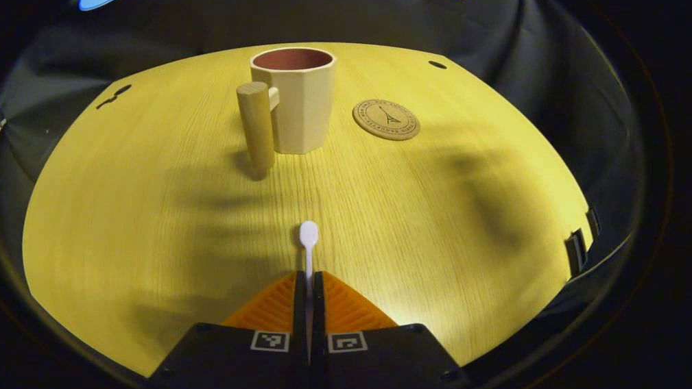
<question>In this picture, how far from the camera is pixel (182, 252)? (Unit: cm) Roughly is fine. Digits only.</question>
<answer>14</answer>
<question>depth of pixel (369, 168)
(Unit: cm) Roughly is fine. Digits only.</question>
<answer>21</answer>
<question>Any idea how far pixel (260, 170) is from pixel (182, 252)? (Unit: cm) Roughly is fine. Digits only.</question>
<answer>10</answer>
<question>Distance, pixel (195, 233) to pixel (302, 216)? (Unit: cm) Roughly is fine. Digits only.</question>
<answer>9</answer>
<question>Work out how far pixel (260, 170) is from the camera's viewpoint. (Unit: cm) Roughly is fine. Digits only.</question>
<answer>17</answer>
